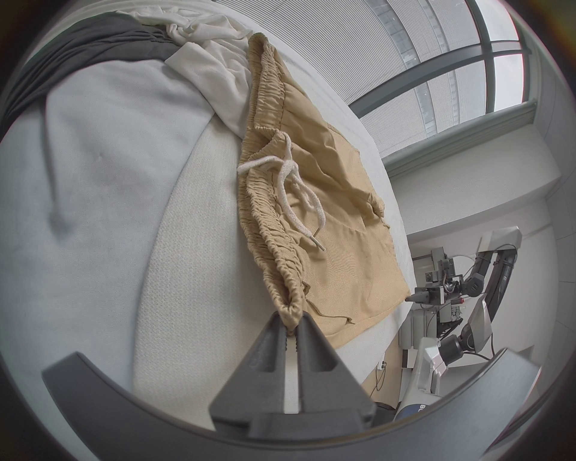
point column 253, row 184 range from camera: 4.8 in
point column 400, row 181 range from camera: 67.0 in
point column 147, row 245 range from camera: 2.8 in
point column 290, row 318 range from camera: 2.8 in
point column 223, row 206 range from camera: 4.7 in
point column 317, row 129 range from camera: 6.0 in
